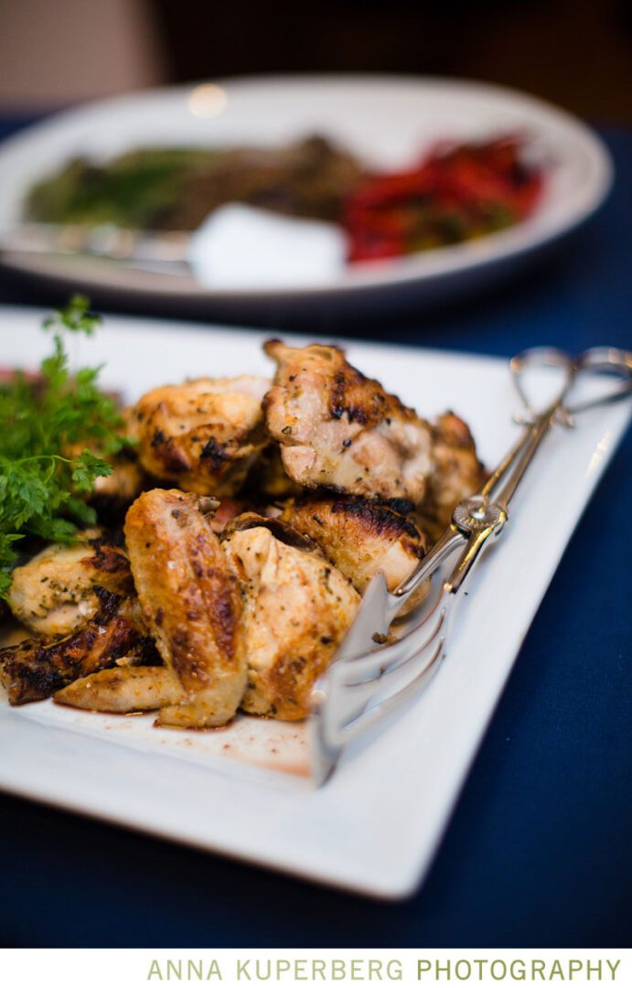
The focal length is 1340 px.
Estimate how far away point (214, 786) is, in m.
0.47
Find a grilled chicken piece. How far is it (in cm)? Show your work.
Location: (187, 606)
Endpoints: (160, 489), (218, 724)
Span in the image = √((218 - 160)² + (724 - 489)²) = 242 px
True span ≈ 9.0 cm
Distance from the camera = focal length × true span / span in the image = 1340 × 9.0 / 242 = 49.8 cm
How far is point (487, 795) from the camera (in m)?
0.50
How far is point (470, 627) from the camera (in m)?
0.51
